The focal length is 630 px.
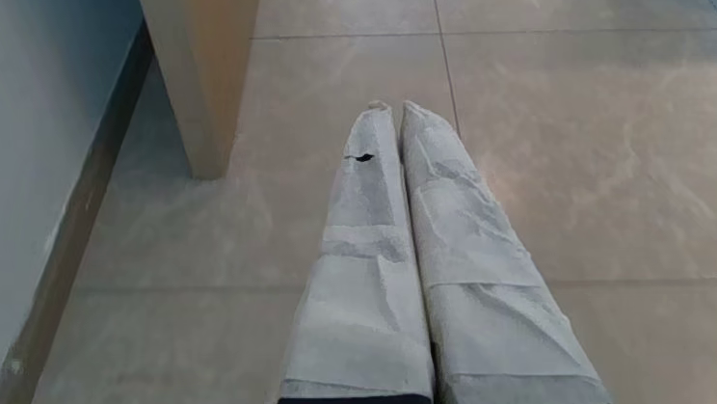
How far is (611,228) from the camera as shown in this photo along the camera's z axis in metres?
0.974

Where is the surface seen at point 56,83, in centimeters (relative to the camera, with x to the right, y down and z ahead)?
(-43.6, -17.1, 88.6)

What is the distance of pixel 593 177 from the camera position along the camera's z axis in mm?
1042

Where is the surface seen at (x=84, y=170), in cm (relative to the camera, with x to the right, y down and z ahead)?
(-42.8, -5.0, 96.9)

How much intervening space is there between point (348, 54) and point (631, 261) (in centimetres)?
65.8

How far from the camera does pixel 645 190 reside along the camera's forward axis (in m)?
1.026

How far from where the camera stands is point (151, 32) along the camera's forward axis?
2.688 ft

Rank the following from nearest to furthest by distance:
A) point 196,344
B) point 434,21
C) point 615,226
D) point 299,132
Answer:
1. point 196,344
2. point 615,226
3. point 299,132
4. point 434,21

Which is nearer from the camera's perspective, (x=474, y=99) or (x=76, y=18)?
(x=76, y=18)

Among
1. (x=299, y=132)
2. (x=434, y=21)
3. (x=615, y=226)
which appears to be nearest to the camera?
(x=615, y=226)

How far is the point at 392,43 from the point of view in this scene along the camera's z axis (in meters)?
1.289

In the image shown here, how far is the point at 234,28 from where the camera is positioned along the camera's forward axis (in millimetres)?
1123

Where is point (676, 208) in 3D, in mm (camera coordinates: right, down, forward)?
(495, 9, 998)

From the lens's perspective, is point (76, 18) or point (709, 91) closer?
point (76, 18)

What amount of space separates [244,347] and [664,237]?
63.7 centimetres

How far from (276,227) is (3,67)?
0.435 metres

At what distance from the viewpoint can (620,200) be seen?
1011 mm

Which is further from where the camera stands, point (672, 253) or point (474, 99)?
point (474, 99)

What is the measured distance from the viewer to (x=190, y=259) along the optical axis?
94.2 centimetres

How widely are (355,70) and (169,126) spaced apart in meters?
0.373

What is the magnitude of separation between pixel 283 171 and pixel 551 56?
602mm

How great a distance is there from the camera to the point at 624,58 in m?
1.252

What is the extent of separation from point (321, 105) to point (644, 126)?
1.897ft
